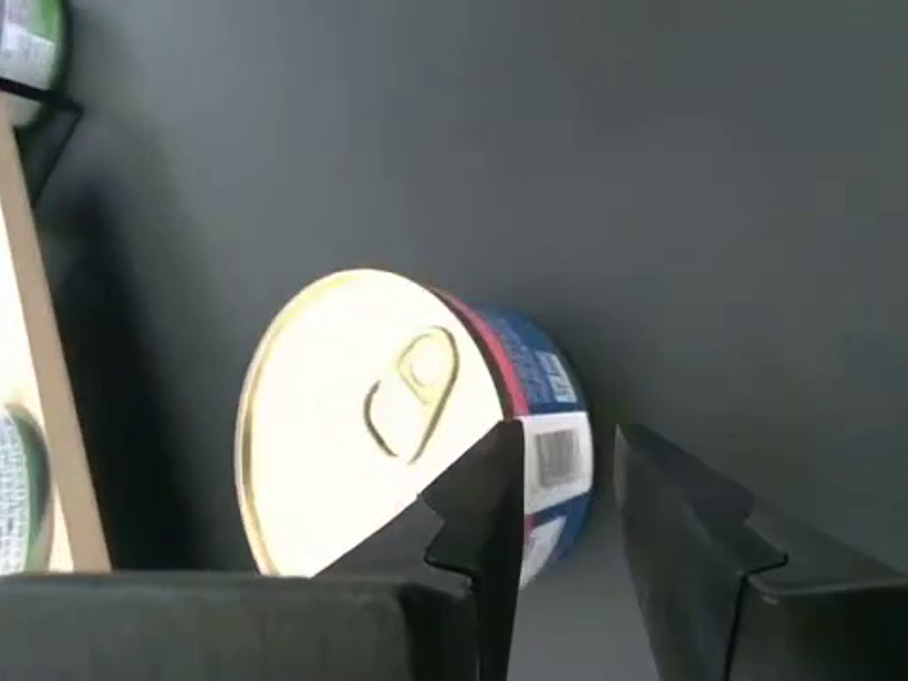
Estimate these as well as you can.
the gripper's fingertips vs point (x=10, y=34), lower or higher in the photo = Lower
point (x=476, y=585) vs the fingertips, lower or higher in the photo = Lower
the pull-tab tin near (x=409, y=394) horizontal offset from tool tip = Left 1.3 inches
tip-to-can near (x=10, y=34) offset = Left 11.1 inches; up 4.0 inches; forward 10.4 inches
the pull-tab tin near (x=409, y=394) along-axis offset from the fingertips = 0.9 inches
